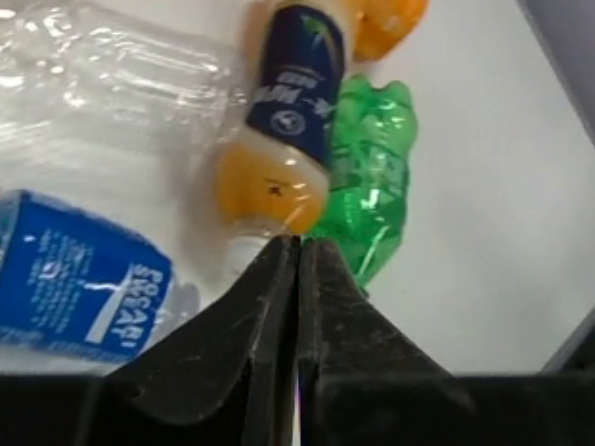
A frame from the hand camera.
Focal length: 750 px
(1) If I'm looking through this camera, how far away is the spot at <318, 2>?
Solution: Its depth is about 44.9 cm.
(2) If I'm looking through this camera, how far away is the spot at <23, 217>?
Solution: Its depth is about 29.5 cm.
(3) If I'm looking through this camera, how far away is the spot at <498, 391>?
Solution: Its depth is about 3.4 cm.
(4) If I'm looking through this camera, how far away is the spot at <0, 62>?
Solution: Its depth is about 37.2 cm.
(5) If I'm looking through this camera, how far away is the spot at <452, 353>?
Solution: Its depth is about 51.5 cm.
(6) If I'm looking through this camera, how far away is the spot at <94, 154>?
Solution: Its depth is about 39.1 cm.
